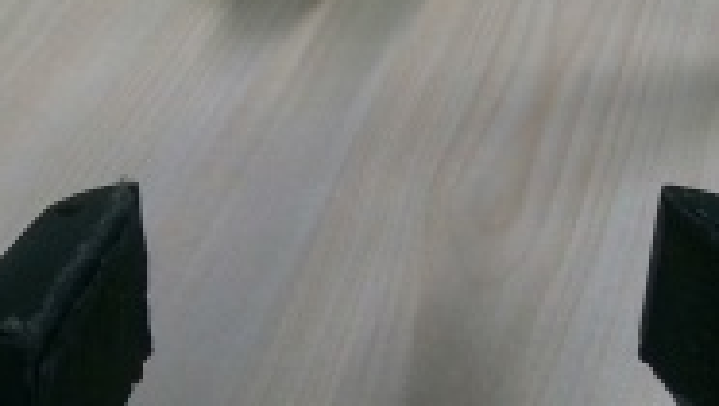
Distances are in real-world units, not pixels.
- point (284, 210) to point (558, 59) straight line: 8.3 centimetres
- depth reading for point (32, 295): 7.4 centimetres
- point (284, 210) depth estimate: 18.0 centimetres
